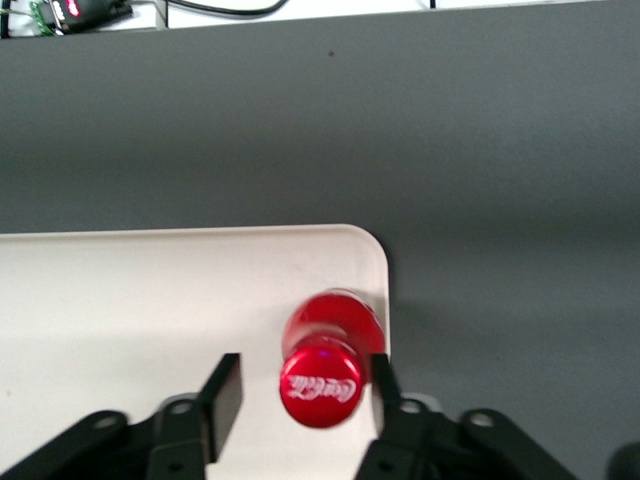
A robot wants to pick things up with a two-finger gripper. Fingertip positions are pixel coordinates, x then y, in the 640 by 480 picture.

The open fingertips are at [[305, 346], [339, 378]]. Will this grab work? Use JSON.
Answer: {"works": false, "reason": "too_narrow"}

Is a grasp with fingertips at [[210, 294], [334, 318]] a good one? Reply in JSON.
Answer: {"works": false, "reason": "finger_hits_object"}

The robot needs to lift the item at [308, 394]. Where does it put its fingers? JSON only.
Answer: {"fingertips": [[266, 332], [390, 365]]}

